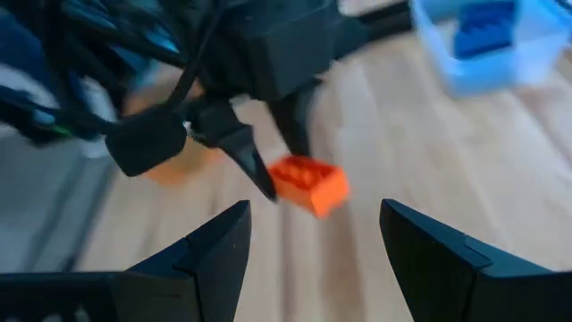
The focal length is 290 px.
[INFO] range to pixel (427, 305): 0.08 m
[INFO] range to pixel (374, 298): 0.28 m
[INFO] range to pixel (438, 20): 0.46 m
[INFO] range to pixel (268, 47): 0.15 m
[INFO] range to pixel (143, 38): 0.49 m
